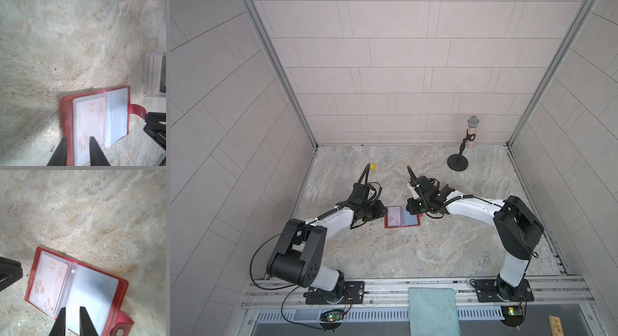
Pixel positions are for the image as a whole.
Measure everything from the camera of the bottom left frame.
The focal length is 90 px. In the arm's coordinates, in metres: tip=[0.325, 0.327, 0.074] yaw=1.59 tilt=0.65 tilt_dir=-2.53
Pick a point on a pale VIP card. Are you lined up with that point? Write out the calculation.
Pale VIP card: pixel (50, 283)
Going straight down, the gripper lands at: (85, 296)
Error right in the image ≈ -0.062 m
Error up in the image ≈ 0.014 m
Image right, in the arm's axes = (cos(yaw), sin(yaw)) = (cos(1.59), sin(1.59)) = (-0.019, 1.000)
Image up, in the arm's axes = (-sin(yaw), cos(yaw)) = (-1.000, -0.019)
Move = error right × image right + error up × image up = -0.062 × (-0.019, 1.000) + 0.014 × (-1.000, -0.019) = (-0.013, -0.062) m
Goal = tip + move = (0.325, 0.327) + (-0.013, -0.062) = (0.312, 0.265) m
Distance to move = √((-0.013)² + (-0.062)²) = 0.063 m
Lined up (within 0.02 m)? 0.063 ≥ 0.02, so no
